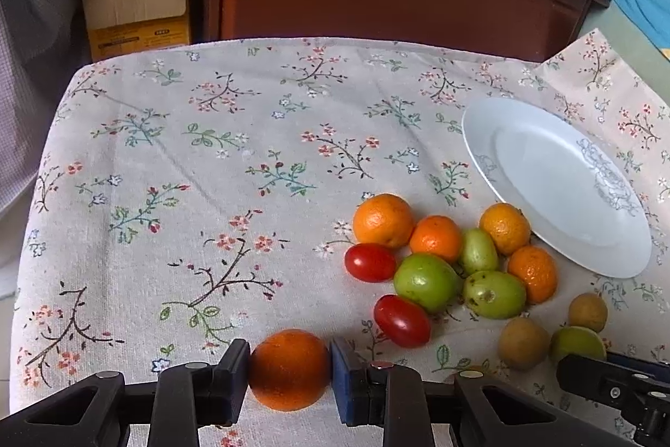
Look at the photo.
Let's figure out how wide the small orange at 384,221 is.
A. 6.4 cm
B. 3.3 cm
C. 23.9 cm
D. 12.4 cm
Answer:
B.
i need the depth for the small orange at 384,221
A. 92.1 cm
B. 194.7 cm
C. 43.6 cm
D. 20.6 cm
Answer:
D.
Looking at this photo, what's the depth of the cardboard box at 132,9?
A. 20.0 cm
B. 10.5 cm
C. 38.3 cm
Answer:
C.
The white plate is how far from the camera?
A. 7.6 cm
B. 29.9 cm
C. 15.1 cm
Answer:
B.
